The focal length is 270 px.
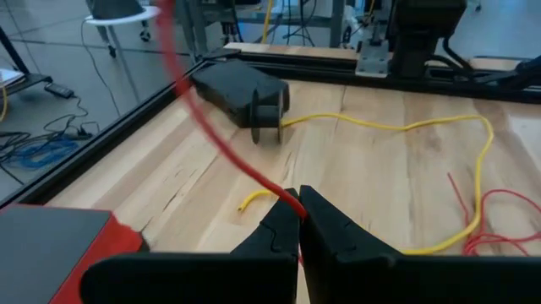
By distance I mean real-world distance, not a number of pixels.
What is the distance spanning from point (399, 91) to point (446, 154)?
0.16m

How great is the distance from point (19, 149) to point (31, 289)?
79.59 inches

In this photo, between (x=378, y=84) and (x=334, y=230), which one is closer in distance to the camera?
(x=334, y=230)

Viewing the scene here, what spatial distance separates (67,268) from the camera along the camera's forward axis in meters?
0.17

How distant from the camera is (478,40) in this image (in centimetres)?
256.9

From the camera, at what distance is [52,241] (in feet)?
0.62

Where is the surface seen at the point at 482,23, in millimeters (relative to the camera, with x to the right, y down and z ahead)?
(2288, -1437, 2955)

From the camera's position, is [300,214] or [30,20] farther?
[30,20]

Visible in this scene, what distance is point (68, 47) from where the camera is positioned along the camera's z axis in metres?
3.16

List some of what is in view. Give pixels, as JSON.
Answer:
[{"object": "red cord", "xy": [221, 144]}]

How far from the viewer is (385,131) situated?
14.08 inches

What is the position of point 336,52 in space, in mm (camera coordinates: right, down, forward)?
(136, -218, 585)

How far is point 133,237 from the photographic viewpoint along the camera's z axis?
0.22 meters

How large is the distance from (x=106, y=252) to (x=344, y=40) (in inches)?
83.87

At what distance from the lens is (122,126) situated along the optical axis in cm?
37.3

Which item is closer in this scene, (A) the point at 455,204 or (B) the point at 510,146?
(A) the point at 455,204

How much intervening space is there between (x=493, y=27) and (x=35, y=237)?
3.88m

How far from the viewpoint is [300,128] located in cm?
37.3
